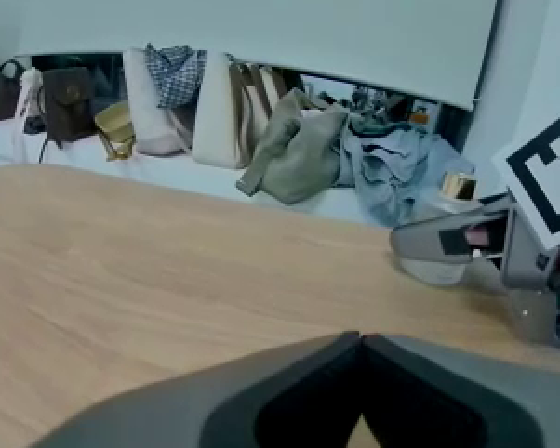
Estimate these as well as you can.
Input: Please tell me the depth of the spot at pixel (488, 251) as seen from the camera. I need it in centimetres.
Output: 15.5 cm
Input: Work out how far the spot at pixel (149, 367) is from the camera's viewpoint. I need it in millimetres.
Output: 154 mm
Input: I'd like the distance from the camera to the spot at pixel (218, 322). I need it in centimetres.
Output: 18.7 cm
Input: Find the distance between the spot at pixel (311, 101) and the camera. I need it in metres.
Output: 0.658 m
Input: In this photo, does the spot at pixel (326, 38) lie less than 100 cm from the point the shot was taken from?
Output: yep
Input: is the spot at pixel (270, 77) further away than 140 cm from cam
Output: nope
